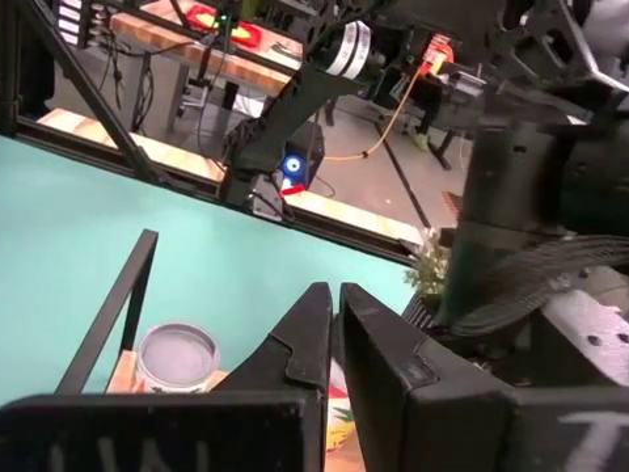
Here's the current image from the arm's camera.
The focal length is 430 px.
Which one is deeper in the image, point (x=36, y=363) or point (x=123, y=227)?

point (x=123, y=227)

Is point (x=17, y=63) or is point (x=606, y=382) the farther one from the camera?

point (x=17, y=63)

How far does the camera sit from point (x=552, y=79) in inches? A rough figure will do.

7 inches

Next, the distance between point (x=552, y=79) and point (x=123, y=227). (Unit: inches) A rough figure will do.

21 inches

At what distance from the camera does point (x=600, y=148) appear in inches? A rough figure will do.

7 inches

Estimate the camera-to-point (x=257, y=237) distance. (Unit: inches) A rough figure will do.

27 inches

